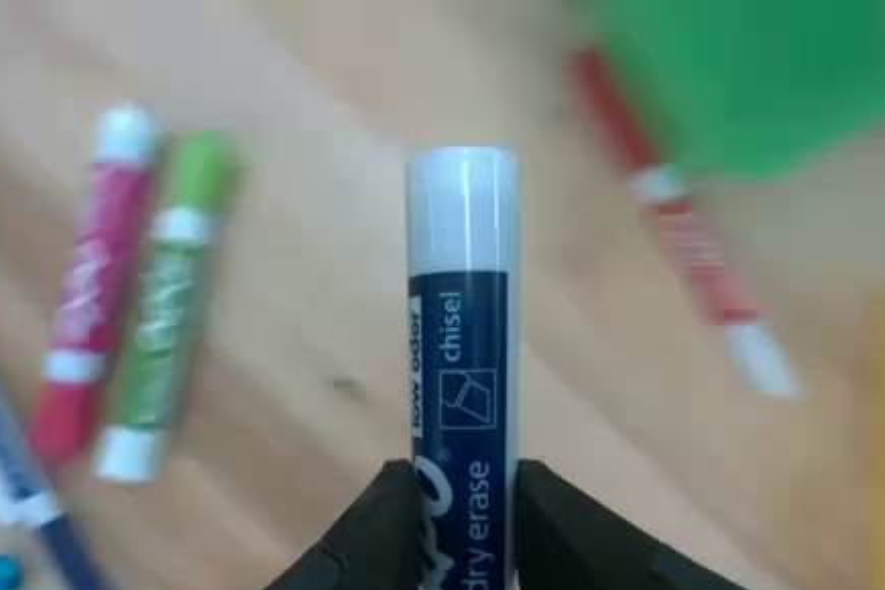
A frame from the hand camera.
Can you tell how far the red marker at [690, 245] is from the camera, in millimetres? 227
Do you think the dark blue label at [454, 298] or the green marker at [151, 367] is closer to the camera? dark blue label
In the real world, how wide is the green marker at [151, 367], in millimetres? 20
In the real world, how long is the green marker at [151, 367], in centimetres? 12.1
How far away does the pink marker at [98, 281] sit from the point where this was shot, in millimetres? 219
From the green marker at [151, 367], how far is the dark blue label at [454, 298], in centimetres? 15.2
